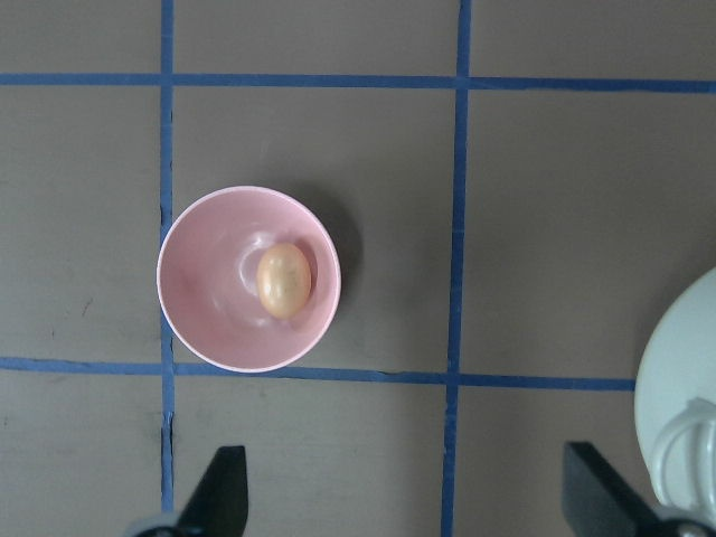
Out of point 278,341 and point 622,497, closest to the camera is point 622,497.
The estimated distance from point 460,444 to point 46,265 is 0.381 m.
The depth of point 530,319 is 0.421 m.
